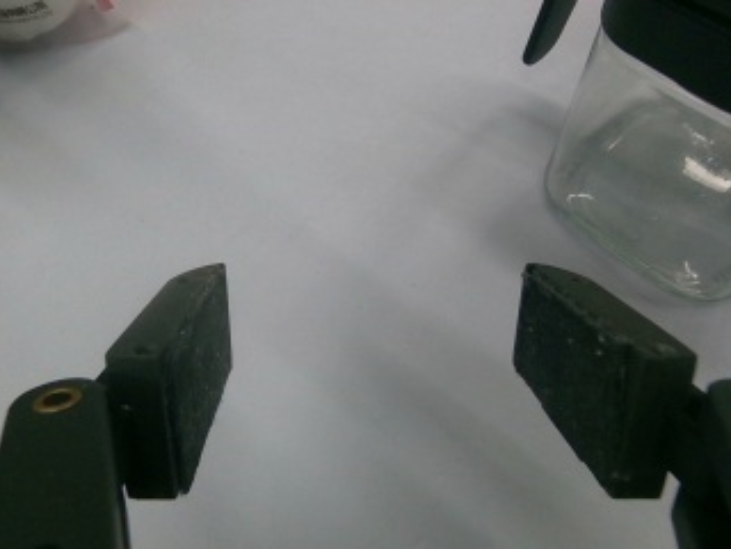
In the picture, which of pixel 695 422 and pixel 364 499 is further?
pixel 364 499

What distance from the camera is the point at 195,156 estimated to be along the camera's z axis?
0.661 ft

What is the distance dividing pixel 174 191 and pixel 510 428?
149 mm

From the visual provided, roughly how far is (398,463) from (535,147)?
122 mm

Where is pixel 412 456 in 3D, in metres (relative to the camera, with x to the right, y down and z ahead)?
(0.013, 0.051, 0.139)

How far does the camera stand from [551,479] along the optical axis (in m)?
0.133

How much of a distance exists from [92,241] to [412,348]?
129mm

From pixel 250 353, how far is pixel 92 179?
0.110 m

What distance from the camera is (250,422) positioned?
147 mm

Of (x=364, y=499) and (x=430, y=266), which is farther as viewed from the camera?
(x=430, y=266)

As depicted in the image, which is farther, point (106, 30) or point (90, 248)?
point (106, 30)

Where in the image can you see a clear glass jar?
[675,195]

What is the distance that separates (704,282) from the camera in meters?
0.154

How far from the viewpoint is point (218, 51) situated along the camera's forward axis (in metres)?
0.233

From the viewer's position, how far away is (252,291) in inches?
6.63

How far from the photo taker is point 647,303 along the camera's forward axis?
0.154 meters

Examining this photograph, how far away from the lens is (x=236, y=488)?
138mm

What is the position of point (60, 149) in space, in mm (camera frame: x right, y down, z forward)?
(-136, -55, 211)
